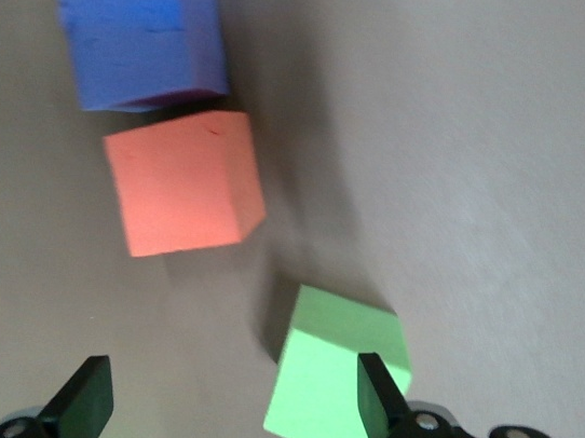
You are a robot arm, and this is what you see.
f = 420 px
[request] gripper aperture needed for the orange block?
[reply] I'd estimate 75 mm.
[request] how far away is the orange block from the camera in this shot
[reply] Around 195 mm.
